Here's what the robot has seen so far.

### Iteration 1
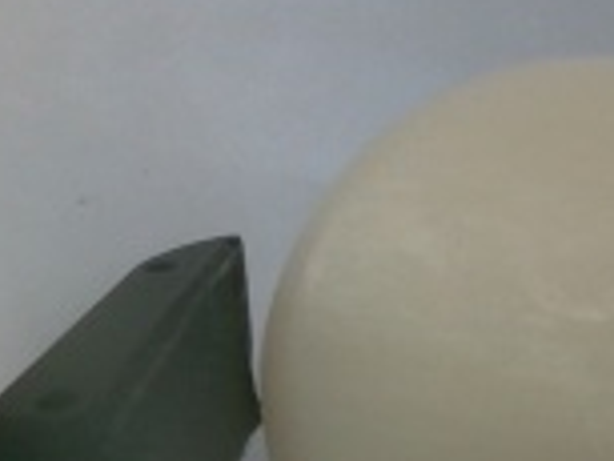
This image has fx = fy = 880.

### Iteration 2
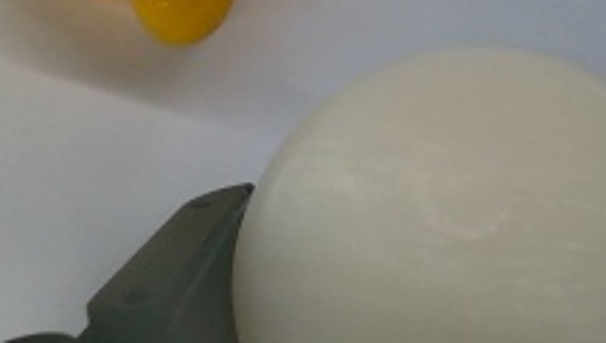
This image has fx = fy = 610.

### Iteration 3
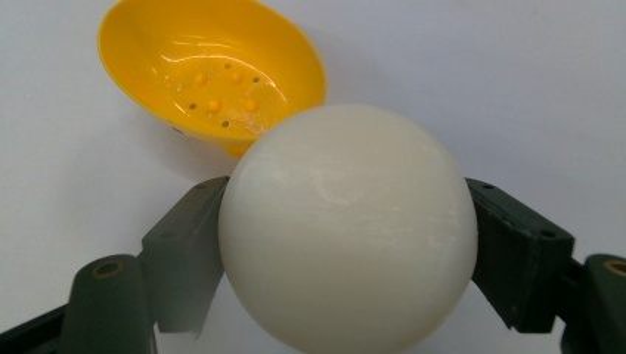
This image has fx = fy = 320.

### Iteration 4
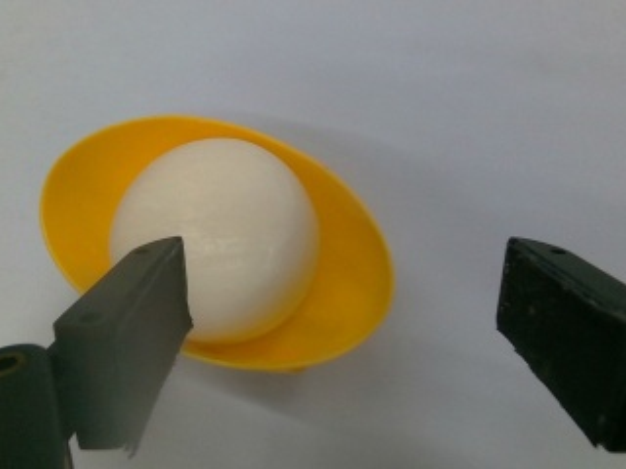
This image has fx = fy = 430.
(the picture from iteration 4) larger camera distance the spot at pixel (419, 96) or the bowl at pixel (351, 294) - The spot at pixel (419, 96).
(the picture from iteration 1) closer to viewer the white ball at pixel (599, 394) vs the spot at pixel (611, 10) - The white ball at pixel (599, 394).
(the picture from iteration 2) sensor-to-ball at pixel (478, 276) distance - 7 centimeters.
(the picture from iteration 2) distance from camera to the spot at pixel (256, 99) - 19 centimeters.
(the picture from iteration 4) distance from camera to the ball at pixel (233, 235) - 12 centimeters.
